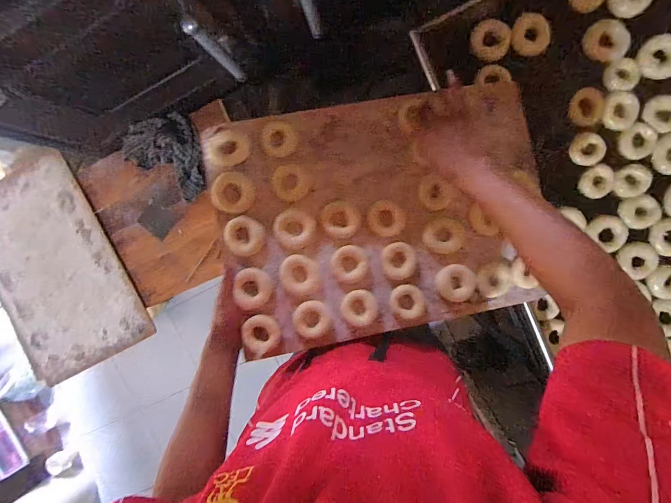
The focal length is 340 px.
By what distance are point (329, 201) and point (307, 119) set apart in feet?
0.495

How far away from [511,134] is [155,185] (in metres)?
0.934

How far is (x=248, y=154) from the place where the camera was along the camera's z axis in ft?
2.009

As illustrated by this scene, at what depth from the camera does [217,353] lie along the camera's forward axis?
587mm

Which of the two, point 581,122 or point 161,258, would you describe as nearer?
point 581,122

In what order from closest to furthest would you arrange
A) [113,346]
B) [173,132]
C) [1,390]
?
[173,132] < [113,346] < [1,390]

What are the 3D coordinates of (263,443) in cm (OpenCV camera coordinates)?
(-7.7, 20.6, 36.8)

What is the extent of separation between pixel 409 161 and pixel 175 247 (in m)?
0.739

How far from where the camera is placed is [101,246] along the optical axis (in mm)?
1012

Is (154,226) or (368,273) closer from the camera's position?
(368,273)

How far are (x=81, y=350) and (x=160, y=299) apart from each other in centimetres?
28.3

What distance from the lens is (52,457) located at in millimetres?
1705

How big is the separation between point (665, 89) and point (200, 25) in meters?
0.928

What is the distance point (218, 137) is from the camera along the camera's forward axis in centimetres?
60.8

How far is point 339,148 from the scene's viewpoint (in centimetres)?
62.2

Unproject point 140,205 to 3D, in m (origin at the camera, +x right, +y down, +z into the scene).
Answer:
(-0.578, -0.136, 1.017)

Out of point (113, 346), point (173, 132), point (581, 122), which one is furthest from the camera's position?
point (113, 346)

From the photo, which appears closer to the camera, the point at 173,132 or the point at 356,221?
the point at 356,221

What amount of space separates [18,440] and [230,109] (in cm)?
184.4

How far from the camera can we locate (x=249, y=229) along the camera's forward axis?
1.997 feet

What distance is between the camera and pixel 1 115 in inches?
29.60

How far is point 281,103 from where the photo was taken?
891 millimetres

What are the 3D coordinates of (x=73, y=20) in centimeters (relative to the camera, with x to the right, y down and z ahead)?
(-49.0, -43.2, 64.2)
